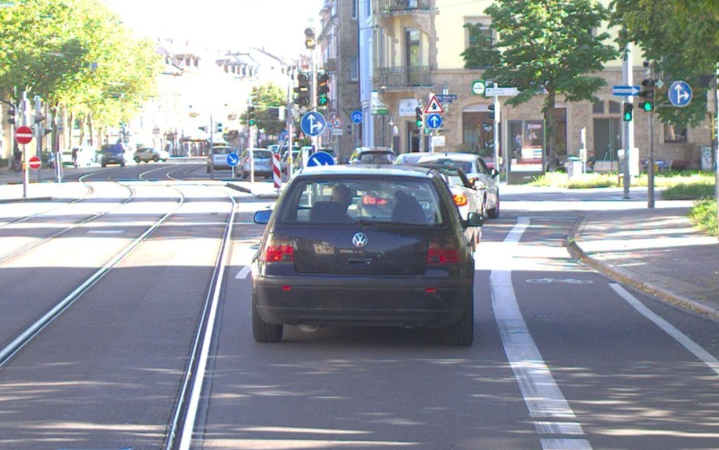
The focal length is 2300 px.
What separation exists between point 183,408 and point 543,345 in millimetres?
4959

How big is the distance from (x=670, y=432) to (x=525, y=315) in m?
8.75

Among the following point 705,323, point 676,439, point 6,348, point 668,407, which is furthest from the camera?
point 705,323

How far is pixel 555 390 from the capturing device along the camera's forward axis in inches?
576

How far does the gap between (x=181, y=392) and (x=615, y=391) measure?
9.09 feet

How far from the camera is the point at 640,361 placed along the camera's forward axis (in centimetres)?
1674

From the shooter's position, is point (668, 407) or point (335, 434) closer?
point (335, 434)

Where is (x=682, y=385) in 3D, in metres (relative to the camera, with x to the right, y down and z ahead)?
(2.11, 1.04, 15.13)

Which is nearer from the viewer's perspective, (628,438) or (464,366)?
(628,438)

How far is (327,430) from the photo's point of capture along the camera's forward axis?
1246 centimetres

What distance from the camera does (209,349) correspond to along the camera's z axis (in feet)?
57.2

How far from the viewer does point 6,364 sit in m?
16.4

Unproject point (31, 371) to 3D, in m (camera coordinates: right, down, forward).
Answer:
(-2.27, 1.00, 15.89)

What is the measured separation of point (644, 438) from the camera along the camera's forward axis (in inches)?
485

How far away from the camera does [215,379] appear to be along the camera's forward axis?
606 inches

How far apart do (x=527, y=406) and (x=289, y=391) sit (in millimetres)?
1594

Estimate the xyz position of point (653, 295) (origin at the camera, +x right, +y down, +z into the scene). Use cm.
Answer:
(311, 74, 2442)

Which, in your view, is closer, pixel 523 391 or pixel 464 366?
pixel 523 391

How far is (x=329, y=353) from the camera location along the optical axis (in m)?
17.0

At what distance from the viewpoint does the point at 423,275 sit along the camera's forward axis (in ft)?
55.0

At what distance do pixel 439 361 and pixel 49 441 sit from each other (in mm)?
4989

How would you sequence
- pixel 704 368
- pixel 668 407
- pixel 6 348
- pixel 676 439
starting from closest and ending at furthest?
pixel 676 439
pixel 668 407
pixel 704 368
pixel 6 348

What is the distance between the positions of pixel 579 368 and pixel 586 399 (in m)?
1.96
